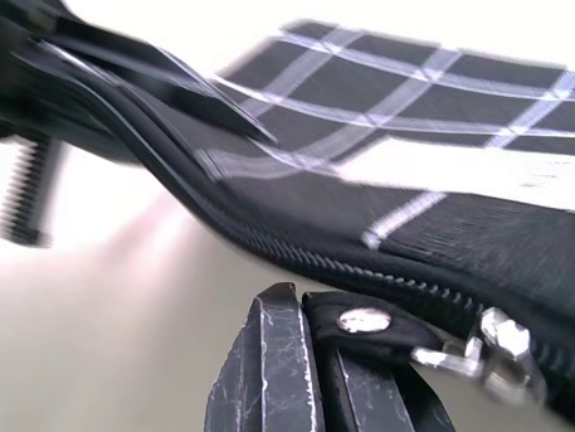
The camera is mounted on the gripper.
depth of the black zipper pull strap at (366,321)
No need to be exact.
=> about 7 centimetres
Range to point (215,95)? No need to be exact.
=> about 13 centimetres
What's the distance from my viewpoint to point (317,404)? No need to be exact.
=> about 6 centimetres
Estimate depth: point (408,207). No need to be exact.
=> about 10 centimetres
